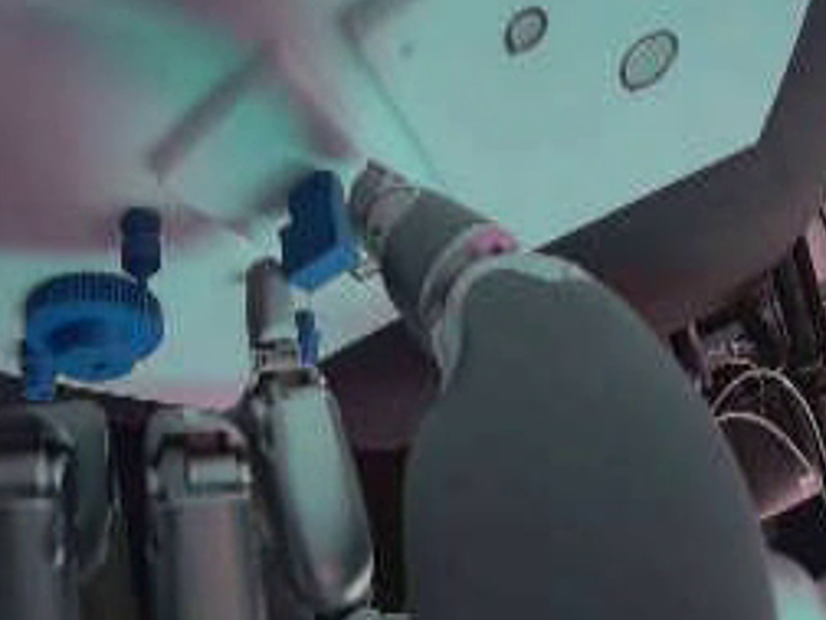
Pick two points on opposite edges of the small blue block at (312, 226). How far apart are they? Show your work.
Actual size ≈ 2.9 cm
Opposite edges: (299, 181), (328, 281)
Apparent size = √((328 − 299)² + (281 − 181)²) = 104 px
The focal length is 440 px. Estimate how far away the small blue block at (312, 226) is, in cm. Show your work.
Distance = focal length × actual size ÷ apparent size = 440 × 2.9 ÷ 104 = 12.3 cm
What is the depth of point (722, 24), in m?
0.11
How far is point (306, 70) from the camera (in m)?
0.11
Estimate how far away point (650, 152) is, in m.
0.17
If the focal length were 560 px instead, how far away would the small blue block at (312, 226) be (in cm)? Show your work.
Distance = focal length × actual size ÷ apparent size = 560 × 2.9 ÷ 104 = 15.6 cm
